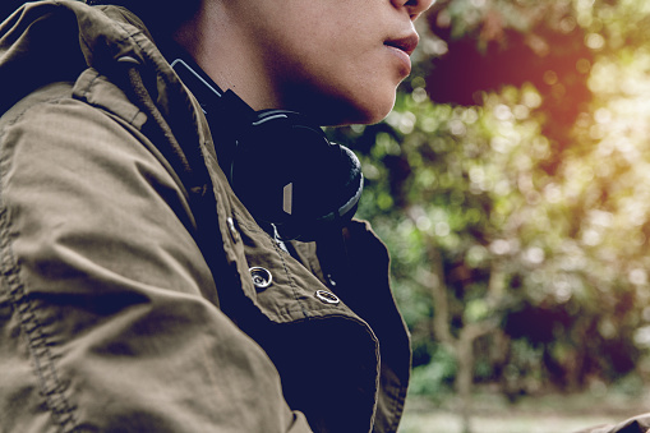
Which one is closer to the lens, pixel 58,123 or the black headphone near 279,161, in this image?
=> pixel 58,123
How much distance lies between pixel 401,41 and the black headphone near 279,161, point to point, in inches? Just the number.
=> 4.6
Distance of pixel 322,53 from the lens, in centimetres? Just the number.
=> 59.3
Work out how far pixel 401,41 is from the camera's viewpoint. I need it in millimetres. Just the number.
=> 617
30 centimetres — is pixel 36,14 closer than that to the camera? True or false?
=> False.
